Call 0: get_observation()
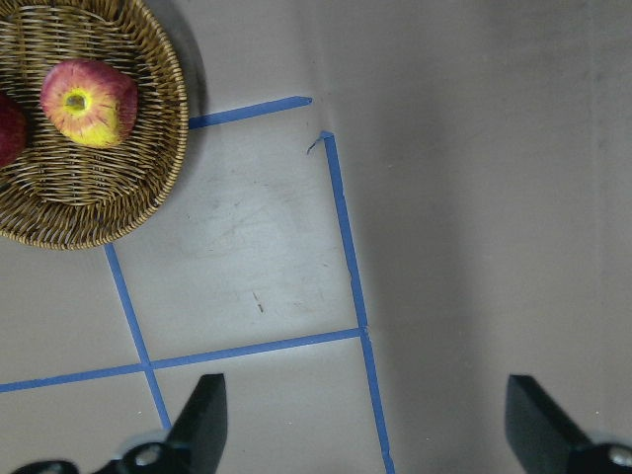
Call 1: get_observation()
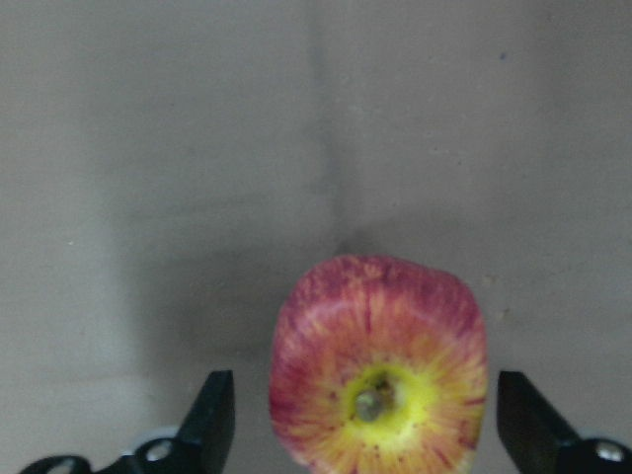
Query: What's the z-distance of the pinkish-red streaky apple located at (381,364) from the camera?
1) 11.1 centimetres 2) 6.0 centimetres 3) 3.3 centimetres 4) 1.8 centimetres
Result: 1
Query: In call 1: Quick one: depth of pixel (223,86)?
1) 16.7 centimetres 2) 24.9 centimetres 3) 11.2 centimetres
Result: 1
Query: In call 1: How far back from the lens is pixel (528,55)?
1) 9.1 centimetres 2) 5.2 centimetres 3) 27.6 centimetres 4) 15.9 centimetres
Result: 4
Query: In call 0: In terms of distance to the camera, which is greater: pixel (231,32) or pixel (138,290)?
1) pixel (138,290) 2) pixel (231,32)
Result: 1
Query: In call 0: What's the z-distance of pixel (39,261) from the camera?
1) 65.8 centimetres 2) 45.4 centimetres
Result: 2
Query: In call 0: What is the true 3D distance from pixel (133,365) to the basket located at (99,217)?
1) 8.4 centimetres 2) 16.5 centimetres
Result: 2
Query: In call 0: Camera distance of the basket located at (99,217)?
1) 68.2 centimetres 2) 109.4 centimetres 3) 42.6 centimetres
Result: 3
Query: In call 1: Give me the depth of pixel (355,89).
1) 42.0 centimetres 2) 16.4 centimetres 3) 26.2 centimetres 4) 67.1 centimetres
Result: 2
